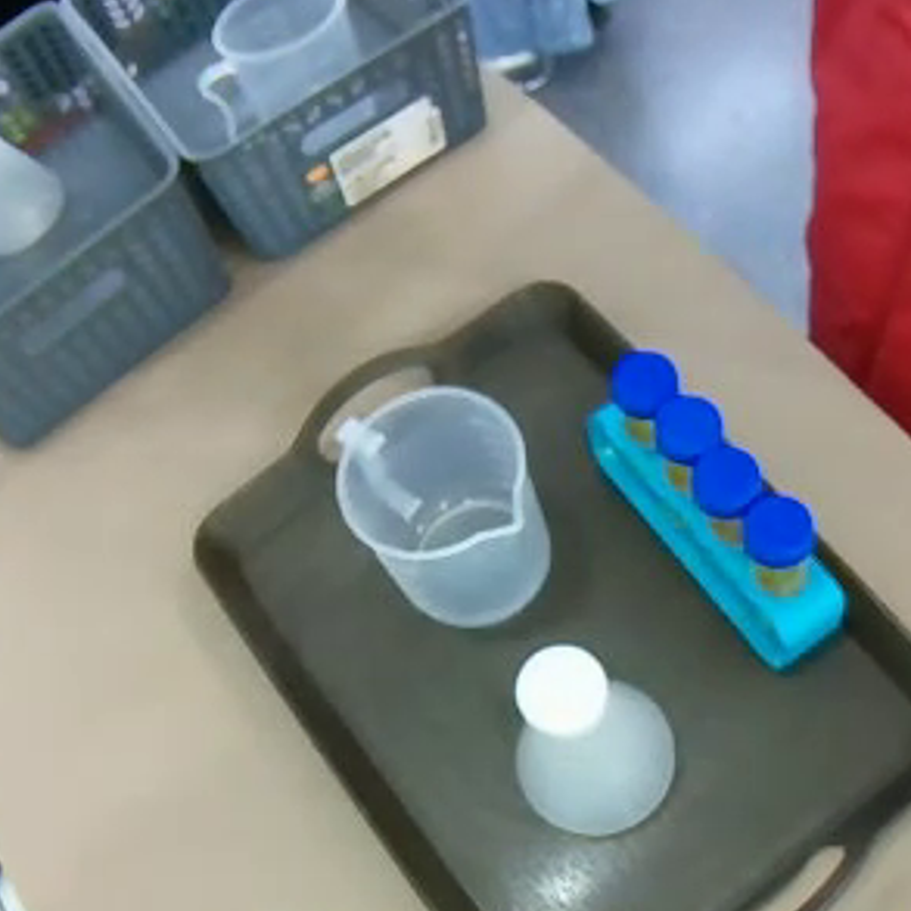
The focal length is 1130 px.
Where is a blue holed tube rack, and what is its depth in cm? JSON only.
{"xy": [741, 539], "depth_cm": 52.3}
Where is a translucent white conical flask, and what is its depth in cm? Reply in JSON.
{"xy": [595, 744], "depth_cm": 51.5}
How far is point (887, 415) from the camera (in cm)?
72.7
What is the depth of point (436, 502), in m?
0.629
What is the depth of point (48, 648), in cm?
67.3
